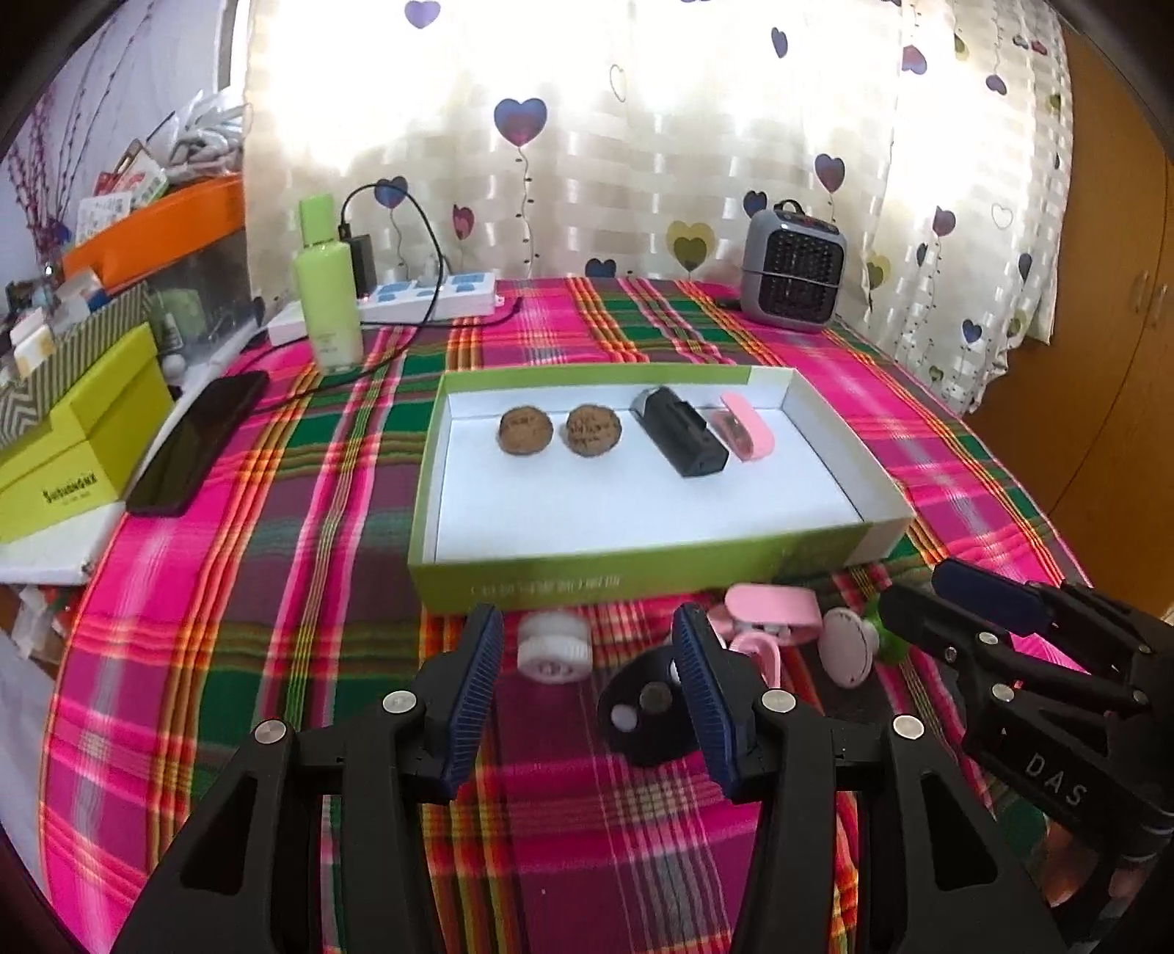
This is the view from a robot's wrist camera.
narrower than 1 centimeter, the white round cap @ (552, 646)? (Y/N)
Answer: N
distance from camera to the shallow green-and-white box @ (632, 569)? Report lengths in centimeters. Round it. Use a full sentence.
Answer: The shallow green-and-white box @ (632, 569) appears at a camera distance of 17 centimeters.
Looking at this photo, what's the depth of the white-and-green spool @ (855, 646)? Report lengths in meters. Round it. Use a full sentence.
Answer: The camera sees the white-and-green spool @ (855, 646) at a depth of 0.15 meters.
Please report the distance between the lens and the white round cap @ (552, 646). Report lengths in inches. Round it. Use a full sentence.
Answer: The white round cap @ (552, 646) lies at roughly 6 inches from the camera.
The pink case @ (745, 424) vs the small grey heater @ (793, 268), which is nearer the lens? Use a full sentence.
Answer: From the camera's viewpoint, the closer of the pink case @ (745, 424) and the small grey heater @ (793, 268) is the pink case.
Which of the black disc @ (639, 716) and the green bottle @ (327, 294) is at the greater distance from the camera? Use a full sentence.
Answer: Of the two, the black disc @ (639, 716) and the green bottle @ (327, 294), the farther is the green bottle.
